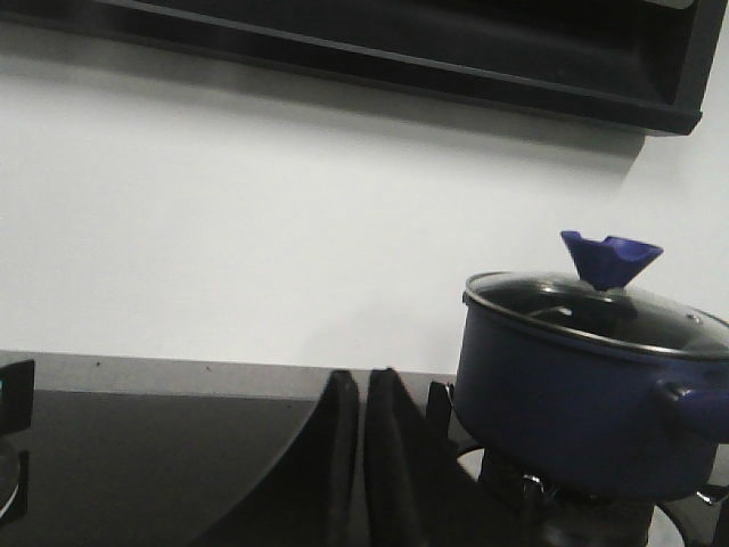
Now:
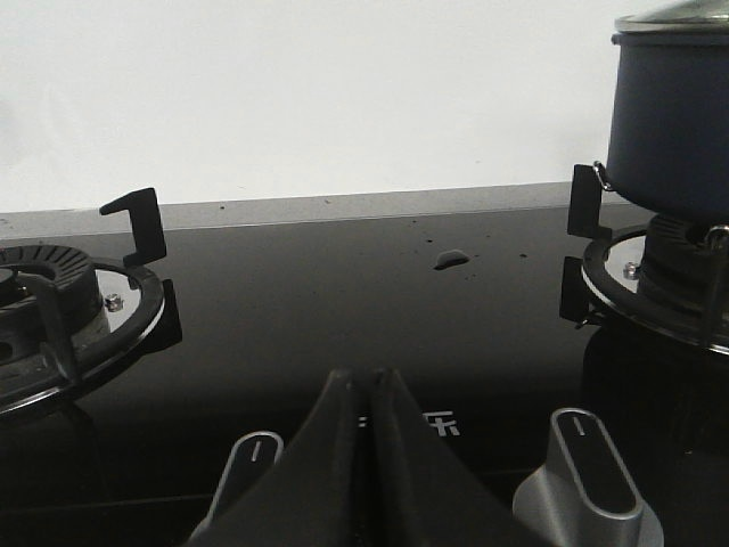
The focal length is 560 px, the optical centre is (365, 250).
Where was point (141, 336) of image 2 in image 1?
out of view
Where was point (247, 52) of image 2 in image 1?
[156, 223]
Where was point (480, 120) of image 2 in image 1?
[361, 310]
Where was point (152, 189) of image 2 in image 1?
[31, 362]
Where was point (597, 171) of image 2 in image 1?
[448, 391]
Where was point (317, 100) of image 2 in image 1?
[215, 273]
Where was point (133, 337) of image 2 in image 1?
out of view
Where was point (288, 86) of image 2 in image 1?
[190, 257]
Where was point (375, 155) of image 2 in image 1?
[262, 329]
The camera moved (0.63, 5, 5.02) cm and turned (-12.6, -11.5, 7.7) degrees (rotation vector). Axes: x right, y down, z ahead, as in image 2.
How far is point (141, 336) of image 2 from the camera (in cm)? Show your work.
Same point in image 1: out of view, so can't triangulate
Depth by eye ~ 31.7 cm
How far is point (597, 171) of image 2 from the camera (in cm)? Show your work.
Same point in image 1: (448, 391)
Lens distortion: small
Corrected for the turn = (448, 391) rotated by (12.6, 11.5, -7.7) degrees = (575, 249)
Parallax in y = 249 - 171 = 78 px
Pixels from centre = 249 - 250 = -1 px
Depth = (focal length * move down - pixels from centre * move ahead) / parallax = (560 * 5 - (-1) * 5.02) / 78 = (2800 - (-5.02)) / 78 = 2805.02 / 78 = 36.0 cm
